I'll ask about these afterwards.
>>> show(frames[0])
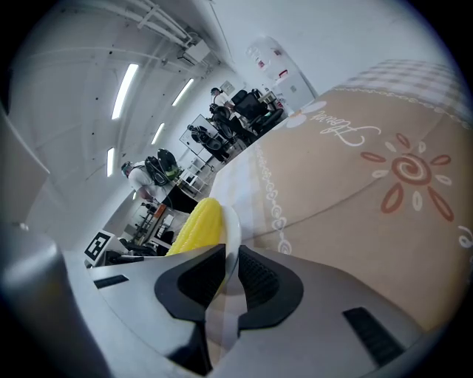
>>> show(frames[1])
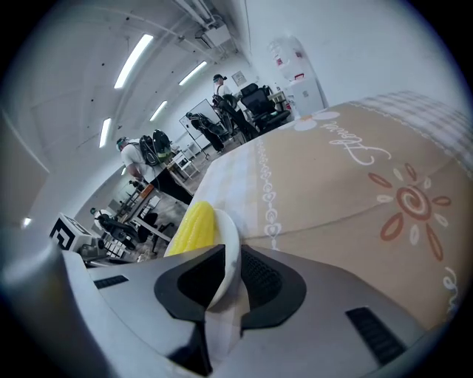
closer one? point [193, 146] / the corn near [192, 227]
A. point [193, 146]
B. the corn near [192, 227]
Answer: B
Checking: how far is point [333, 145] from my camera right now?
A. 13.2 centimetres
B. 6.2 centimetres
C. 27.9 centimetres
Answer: A
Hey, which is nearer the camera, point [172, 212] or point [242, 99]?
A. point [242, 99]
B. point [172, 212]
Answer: A
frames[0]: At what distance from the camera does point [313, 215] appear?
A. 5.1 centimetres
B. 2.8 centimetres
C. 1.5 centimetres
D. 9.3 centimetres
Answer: D
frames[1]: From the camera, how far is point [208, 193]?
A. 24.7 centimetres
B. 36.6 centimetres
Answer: A
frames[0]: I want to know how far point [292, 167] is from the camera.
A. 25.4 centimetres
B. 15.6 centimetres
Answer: B
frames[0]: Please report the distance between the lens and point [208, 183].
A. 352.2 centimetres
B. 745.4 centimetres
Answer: A
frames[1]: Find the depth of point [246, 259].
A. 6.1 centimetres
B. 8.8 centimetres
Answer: B
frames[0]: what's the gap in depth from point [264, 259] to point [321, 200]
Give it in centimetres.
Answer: 2.1 centimetres
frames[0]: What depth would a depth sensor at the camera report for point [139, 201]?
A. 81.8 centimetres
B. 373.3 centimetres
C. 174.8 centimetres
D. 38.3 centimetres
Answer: B
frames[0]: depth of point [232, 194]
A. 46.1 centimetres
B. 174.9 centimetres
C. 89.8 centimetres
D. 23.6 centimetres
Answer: D
